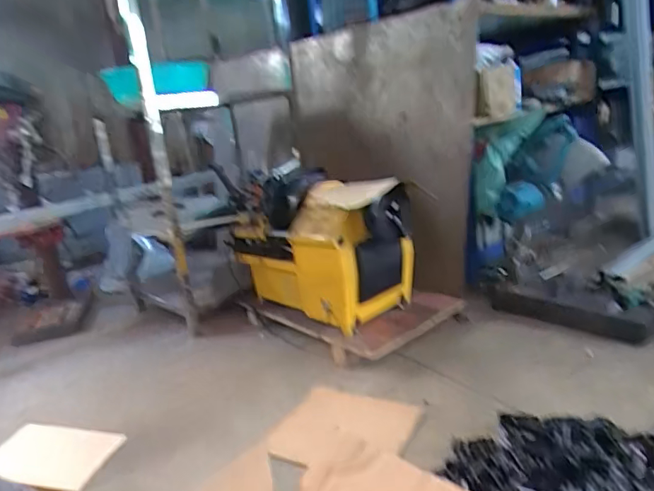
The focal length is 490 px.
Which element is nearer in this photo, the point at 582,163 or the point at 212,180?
the point at 582,163

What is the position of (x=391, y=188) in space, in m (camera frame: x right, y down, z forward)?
(0.168, -0.149, 1.280)

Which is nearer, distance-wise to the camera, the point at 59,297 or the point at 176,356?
the point at 176,356

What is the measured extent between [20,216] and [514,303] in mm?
1937

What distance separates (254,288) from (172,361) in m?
0.37

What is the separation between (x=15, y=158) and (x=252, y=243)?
3.377 ft

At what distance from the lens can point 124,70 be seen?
1.70m

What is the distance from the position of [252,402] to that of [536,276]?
3.132 feet

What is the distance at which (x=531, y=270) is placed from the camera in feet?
5.19

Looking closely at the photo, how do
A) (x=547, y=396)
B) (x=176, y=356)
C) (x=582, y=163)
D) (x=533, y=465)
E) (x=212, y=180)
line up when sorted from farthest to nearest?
1. (x=212, y=180)
2. (x=176, y=356)
3. (x=582, y=163)
4. (x=547, y=396)
5. (x=533, y=465)

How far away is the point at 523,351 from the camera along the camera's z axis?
1.41 metres

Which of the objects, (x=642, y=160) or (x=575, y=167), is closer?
(x=575, y=167)

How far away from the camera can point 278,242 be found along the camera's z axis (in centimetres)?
155.4

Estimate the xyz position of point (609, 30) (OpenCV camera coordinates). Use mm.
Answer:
(1184, -901, 2058)

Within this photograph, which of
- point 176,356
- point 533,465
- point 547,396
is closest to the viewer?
point 533,465

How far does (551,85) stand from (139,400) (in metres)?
1.91

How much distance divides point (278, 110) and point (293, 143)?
16.7 centimetres

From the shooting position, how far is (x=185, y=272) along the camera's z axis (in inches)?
76.89

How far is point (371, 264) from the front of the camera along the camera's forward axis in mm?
1442

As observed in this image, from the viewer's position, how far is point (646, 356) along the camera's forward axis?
128.9cm

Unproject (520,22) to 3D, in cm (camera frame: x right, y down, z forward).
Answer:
(68.4, -78.7, 173.0)

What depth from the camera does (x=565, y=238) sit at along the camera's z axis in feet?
7.36

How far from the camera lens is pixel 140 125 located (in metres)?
2.52
